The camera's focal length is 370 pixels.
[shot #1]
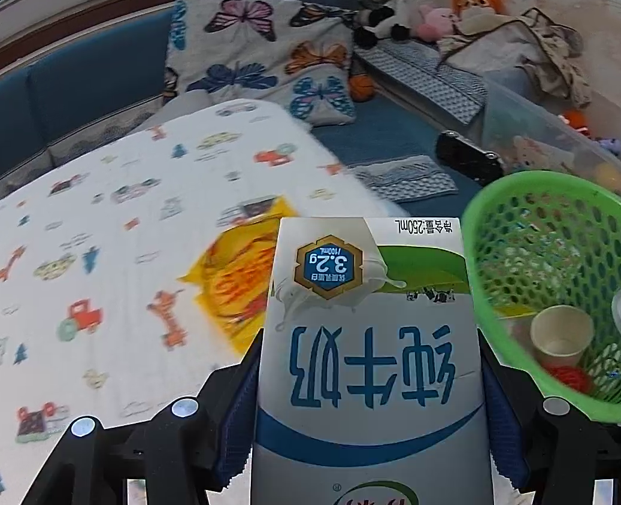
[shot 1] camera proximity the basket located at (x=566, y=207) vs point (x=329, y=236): point (x=329, y=236)
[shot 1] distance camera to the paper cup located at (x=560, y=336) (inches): 13.5
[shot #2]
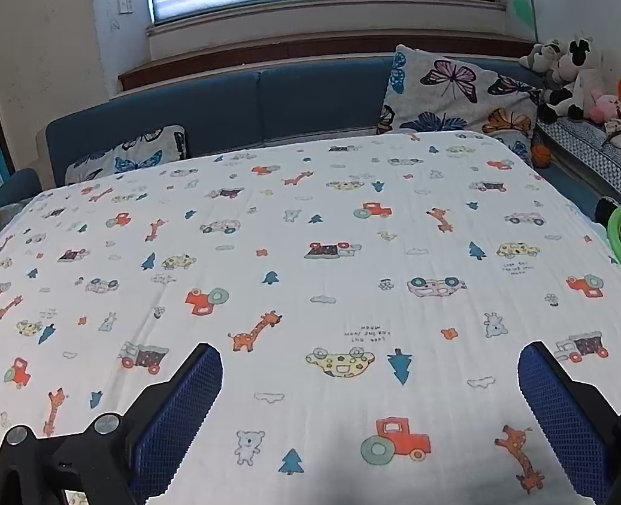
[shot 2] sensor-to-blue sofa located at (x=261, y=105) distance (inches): 51.2
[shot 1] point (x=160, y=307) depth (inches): 10.0
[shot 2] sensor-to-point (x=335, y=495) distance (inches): 7.4
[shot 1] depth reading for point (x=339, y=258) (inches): 4.6
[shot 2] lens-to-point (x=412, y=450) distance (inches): 8.0
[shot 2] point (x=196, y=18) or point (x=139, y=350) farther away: point (x=196, y=18)
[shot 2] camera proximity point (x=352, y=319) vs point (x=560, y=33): point (x=352, y=319)
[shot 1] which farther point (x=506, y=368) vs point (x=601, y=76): point (x=601, y=76)
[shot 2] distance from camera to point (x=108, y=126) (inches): 51.8
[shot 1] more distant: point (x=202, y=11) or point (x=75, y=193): point (x=202, y=11)
